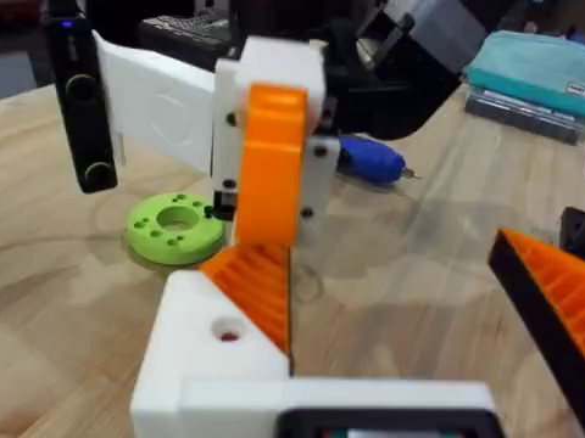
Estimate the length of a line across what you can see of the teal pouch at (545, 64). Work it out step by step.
Physical size ≈ 11.2 cm
Edge pixels: (534, 102), (554, 37)
Size in pixels = √((554 - 534)² + (102 - 37)²) = 68 px
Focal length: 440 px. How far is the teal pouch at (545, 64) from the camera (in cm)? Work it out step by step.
Distance = focal length × physical size / size in pixels = 440 × 11.2 / 68 = 72.5 cm
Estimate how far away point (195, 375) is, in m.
0.116
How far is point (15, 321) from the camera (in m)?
0.323
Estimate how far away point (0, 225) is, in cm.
40.0
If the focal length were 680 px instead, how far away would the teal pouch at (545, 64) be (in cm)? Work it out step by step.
Distance = focal length × physical size / size in pixels = 680 × 11.2 / 68 = 112.0 cm
